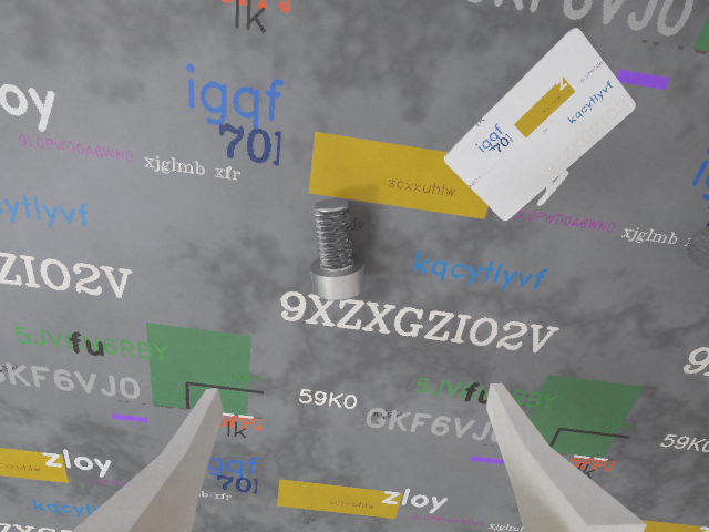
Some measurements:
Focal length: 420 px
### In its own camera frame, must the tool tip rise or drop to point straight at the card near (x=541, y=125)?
Up

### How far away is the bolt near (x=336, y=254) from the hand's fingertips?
~10.6 cm

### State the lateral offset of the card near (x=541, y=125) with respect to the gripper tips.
Right by 9.9 cm

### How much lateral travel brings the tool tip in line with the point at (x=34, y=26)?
Left by 15.4 cm

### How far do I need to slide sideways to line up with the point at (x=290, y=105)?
Left by 3.2 cm

